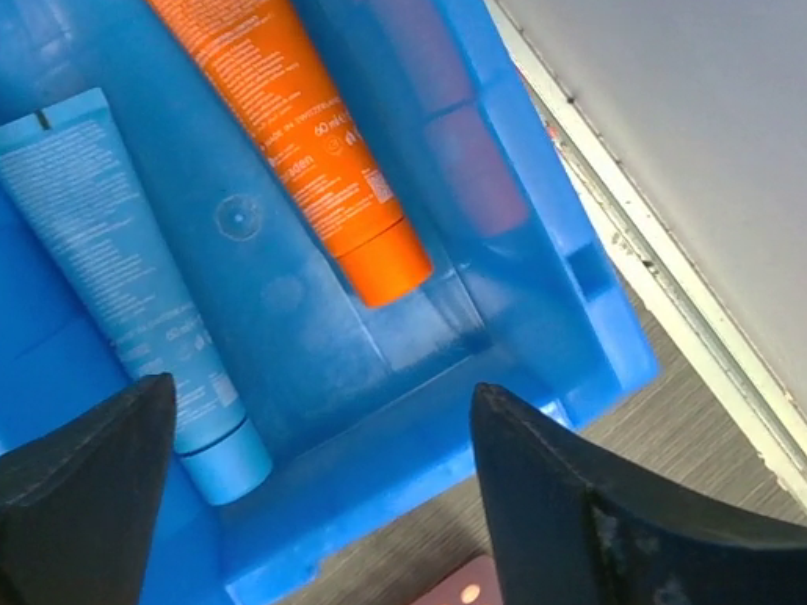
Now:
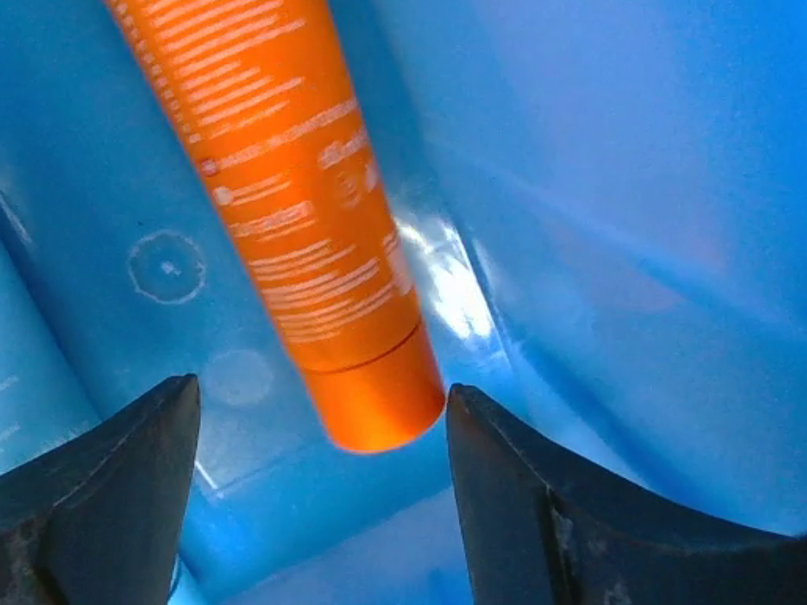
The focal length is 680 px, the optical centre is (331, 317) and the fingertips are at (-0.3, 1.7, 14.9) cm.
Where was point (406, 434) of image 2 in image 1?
[407, 285]
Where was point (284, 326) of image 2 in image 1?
[315, 230]
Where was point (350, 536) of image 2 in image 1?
[368, 414]
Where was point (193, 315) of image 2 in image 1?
[255, 246]
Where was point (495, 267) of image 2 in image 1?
[433, 193]
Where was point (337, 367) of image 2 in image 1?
[352, 247]
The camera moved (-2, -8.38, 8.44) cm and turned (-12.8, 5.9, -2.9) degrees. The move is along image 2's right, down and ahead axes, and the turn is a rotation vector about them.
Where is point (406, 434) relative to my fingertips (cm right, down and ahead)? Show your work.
Match in image 1: (407, 285)
Lens distortion: small
Corrected for the turn = (407, 285) rotated by (12.8, -5.9, 2.9) degrees = (343, 131)
Parallax in y = 131 - 434 = -303 px
Pixels from centre = 131 - 317 = -186 px
Depth = (focal length * move down - pixels from centre * move ahead) / parallax = (680 * (-8.38) - (-186) * 8.44) / (-303) = (-5698.4 - (-1569.84)) / (-303) = -4128.56 / (-303) = 13.6 cm
Right of the camera = (x - centre x) * depth / focal length = (406 - 331) * 13.6 / 680 = 1.5 cm
Down from the camera = (y - centre y) * depth / focal length = (434 - 317) * 13.6 / 680 = 2.3 cm
Offset = (right, down, depth) - fingertips = (1.5, 2.3, 13.6) - (-0.3, 1.7, 14.9) = (1.8, 0.6, -1.3) cm
Would the fingertips close on that exact spot? yes
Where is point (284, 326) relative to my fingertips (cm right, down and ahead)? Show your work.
Match in image 1: (315, 230)
Lens distortion: small
Corrected for the turn = (315, 230) rotated by (12.8, -5.9, 2.9) degrees = (250, 64)
Parallax in y = 64 - 326 = -262 px
Pixels from centre = 64 - 317 = -253 px
Depth = (focal length * move down - pixels from centre * move ahead) / parallax = (680 * (-8.38) - (-253) * 8.44) / (-262) = (-5698.4 - (-2135.32)) / (-262) = -3563.08 / (-262) = 13.6 cm
Right of the camera = (x - centre x) * depth / focal length = (284 - 331) * 13.6 / 680 = -0.9 cm
Down from the camera = (y - centre y) * depth / focal length = (326 - 317) * 13.6 / 680 = 0.2 cm
Offset = (right, down, depth) - fingertips = (-0.9, 0.2, 13.6) - (-0.3, 1.7, 14.9) = (-0.6, -1.5, -1.3) cm
Would the fingertips close on that exact spot? no
